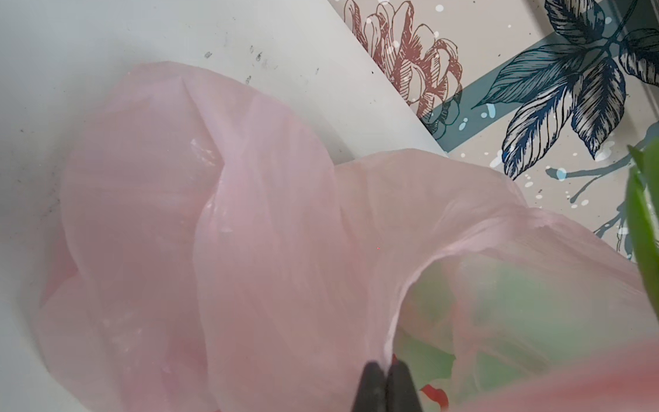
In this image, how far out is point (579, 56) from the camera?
53.7 centimetres

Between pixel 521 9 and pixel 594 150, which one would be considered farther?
pixel 594 150

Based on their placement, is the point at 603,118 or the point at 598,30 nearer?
the point at 598,30

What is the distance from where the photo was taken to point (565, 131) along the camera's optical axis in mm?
626

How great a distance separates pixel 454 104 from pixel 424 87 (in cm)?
6.1

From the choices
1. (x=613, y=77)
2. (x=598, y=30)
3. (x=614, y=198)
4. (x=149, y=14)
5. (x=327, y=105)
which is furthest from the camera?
(x=614, y=198)

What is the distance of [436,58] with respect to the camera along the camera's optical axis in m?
0.588

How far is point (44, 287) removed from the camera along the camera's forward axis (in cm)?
21.3

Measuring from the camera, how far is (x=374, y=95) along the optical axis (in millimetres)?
555

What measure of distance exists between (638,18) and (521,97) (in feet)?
0.619

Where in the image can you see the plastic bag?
[248,238]

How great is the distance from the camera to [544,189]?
2.346 feet

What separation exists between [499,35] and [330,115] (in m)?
0.309

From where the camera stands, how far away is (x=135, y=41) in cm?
29.4

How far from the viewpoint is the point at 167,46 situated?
0.313 meters

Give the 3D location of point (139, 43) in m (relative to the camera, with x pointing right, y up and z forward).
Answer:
(-0.135, 0.112, 0.296)

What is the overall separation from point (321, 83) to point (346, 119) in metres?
0.050

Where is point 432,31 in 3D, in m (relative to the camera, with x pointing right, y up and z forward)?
(0.157, 0.250, 0.561)
